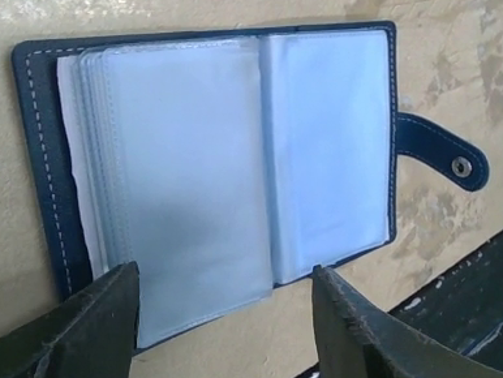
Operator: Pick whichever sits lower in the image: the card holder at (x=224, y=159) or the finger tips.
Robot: the finger tips
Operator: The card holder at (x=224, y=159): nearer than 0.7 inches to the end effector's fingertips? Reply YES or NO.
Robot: NO
